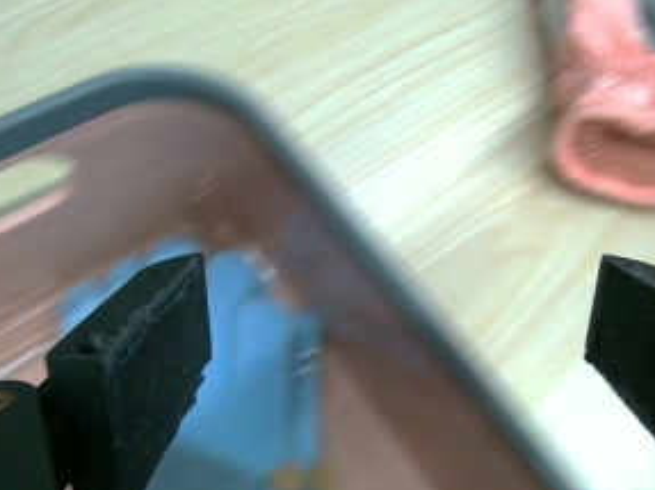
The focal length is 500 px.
farther from camera (the spot at pixel (338, 44) vs the spot at pixel (165, 190)): The spot at pixel (338, 44)
the spot at pixel (341, 422) vs the spot at pixel (573, 46) farther: The spot at pixel (573, 46)
measured distance the spot at pixel (555, 386) to the spot at pixel (341, 422): 3.8 inches
lens-to-spot at pixel (555, 386) distance: 8.3 inches
closer to viewer the spot at pixel (605, 436) vs the spot at pixel (546, 169): The spot at pixel (605, 436)
